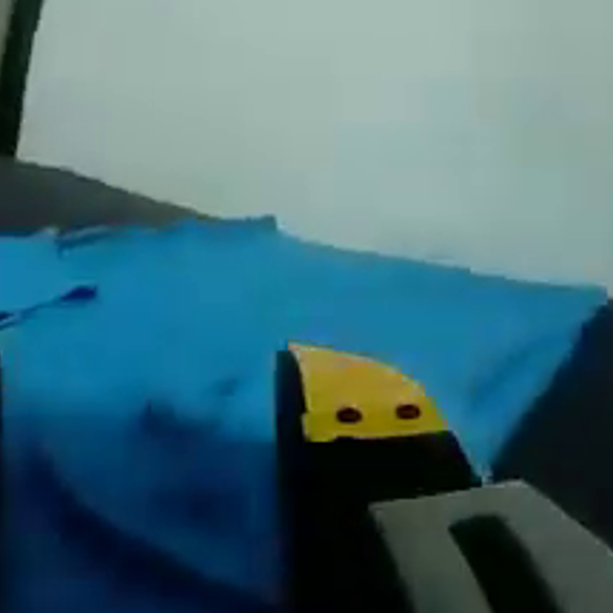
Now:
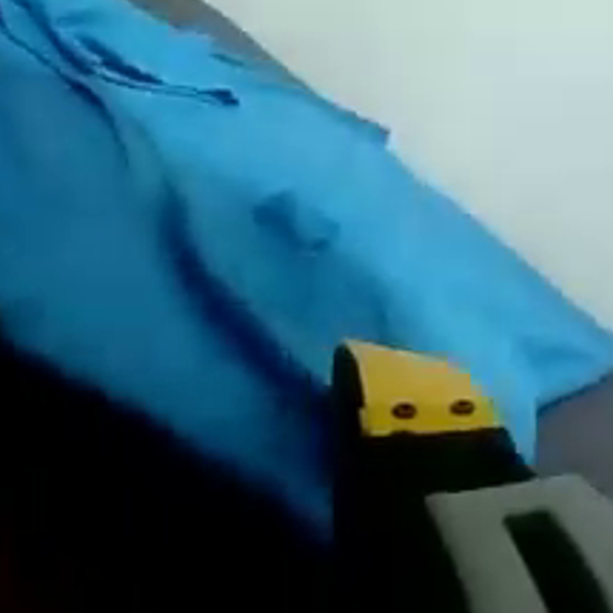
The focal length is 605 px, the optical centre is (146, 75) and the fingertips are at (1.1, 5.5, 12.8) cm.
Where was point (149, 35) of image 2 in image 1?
out of view
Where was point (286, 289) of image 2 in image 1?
[189, 495]
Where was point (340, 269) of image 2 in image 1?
[245, 436]
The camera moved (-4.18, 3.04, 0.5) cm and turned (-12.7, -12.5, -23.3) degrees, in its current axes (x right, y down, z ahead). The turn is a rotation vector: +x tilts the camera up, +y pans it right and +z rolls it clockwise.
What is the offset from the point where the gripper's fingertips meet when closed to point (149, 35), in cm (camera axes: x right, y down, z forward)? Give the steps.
In image 1: out of view, so can't triangulate
Depth: about 37.8 cm
Right of the camera = (x - centre x) * depth / focal length = (149 - 146) * 37.8 / 605 = 0.2 cm
Down from the camera = (y - centre y) * depth / focal length = (35 - 75) * 37.8 / 605 = -2.5 cm
From the fingertips = (right, down, depth) - fingertips = (0.2, -2.5, 37.8) - (1.1, 5.5, 12.8) = (-0.9, -8.0, 25.0) cm
If I closed now, would that point be between the fingertips? no
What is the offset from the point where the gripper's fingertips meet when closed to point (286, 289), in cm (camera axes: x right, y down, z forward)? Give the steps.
In image 1: (189, 495)
Lens distortion: too large to triangulate
Depth: about 17.0 cm
Right of the camera: about 4.2 cm
Down from the camera: about 6.4 cm
From the fingertips = (right, down, depth) - fingertips = (4.2, 6.4, 17.0) - (1.1, 5.5, 12.8) = (3.1, 0.9, 4.2) cm
If I closed now, would that point be between the fingertips? no
